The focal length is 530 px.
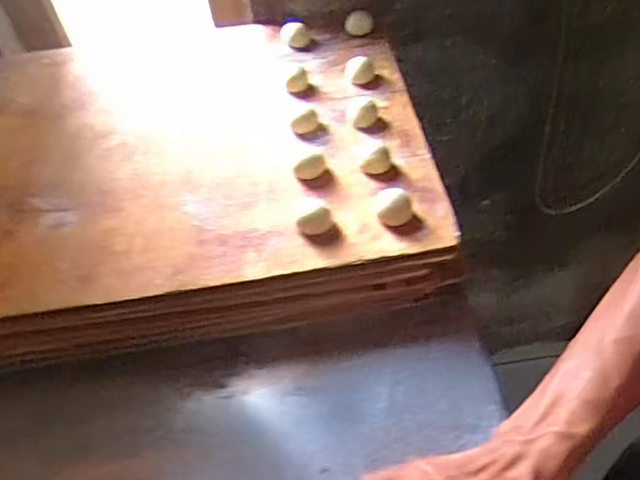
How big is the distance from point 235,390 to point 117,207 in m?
0.210

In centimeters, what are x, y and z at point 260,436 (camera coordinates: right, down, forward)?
(-4.7, 15.3, 41.8)

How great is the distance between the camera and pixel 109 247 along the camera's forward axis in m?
0.476

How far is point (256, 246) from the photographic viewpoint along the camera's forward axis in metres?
0.465

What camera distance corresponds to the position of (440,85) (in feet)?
2.811

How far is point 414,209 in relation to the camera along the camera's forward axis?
1.534 ft

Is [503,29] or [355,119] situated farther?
[503,29]

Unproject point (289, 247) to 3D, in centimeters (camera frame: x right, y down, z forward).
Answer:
(-2.6, 0.7, 45.8)

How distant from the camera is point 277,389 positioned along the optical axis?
439 millimetres

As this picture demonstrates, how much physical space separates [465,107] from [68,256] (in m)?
0.686

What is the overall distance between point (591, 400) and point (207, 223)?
1.107 feet

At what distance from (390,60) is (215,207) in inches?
11.56

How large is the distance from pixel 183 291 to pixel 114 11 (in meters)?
0.845

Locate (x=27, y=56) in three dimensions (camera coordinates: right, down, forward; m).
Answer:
(-0.394, -0.248, 0.730)

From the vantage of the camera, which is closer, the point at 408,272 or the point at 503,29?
the point at 408,272

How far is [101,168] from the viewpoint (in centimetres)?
55.5

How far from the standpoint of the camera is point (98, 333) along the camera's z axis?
18.21 inches

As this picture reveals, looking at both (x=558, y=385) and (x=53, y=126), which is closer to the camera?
(x=558, y=385)

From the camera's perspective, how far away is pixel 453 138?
95.1 cm

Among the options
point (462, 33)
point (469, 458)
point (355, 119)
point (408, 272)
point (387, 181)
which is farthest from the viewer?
point (462, 33)

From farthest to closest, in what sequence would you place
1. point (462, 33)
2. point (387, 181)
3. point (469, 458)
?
point (462, 33) → point (387, 181) → point (469, 458)

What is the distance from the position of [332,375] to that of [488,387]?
12.5 centimetres

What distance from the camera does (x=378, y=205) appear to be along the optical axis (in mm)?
473
